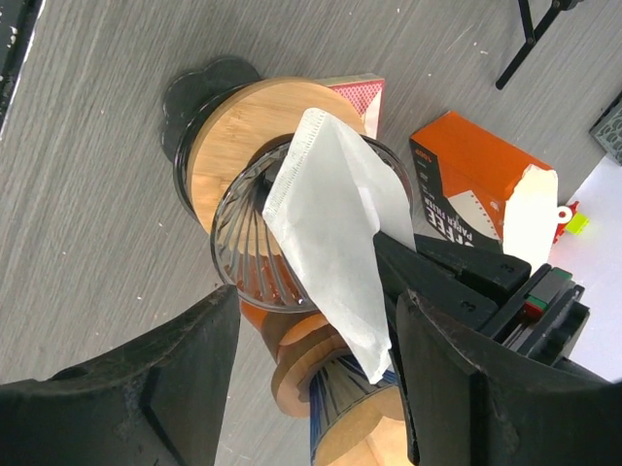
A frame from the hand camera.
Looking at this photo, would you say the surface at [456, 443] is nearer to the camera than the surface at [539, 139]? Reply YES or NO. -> YES
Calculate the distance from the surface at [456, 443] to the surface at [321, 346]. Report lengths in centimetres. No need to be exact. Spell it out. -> Twenty-three centimetres
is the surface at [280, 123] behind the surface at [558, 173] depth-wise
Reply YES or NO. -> NO
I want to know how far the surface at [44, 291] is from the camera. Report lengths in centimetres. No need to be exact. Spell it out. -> Thirty-three centimetres
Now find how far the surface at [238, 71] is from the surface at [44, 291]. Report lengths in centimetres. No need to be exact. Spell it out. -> Twenty-three centimetres
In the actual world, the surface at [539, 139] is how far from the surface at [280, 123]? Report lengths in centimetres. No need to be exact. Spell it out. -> Forty-three centimetres
